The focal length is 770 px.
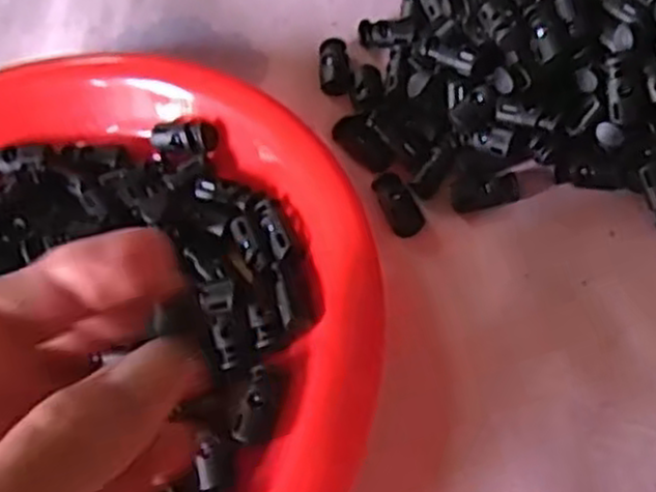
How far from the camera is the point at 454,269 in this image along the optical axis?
297 millimetres

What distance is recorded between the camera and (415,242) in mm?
308

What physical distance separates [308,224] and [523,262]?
0.084 m

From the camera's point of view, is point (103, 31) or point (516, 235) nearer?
point (516, 235)

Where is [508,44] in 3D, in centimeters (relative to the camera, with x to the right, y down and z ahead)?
(7.2, -8.1, 29.7)

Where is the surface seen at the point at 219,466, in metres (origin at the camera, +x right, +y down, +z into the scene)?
(-0.034, 0.074, 0.278)

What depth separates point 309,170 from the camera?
1.003ft

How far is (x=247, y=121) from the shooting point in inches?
12.83

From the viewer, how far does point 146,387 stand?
7.66 inches

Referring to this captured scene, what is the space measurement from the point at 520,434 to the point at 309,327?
0.086 metres

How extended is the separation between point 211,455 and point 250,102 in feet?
0.451

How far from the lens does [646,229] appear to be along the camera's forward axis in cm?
28.6

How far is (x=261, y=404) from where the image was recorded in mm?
285

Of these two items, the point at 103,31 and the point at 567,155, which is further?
the point at 103,31

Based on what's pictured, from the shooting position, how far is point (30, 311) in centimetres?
20.7

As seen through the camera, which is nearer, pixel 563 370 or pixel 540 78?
pixel 563 370

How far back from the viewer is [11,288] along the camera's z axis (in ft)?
0.686

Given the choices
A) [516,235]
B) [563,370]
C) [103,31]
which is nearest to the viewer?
[563,370]

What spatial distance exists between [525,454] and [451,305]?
61 millimetres

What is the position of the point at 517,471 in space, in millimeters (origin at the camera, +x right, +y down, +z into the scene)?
(66, 77, 260)

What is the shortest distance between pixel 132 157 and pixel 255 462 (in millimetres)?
141

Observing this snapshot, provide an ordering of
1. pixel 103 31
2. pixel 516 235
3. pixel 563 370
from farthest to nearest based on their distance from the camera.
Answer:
pixel 103 31
pixel 516 235
pixel 563 370

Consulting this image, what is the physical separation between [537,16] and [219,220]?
0.495ft
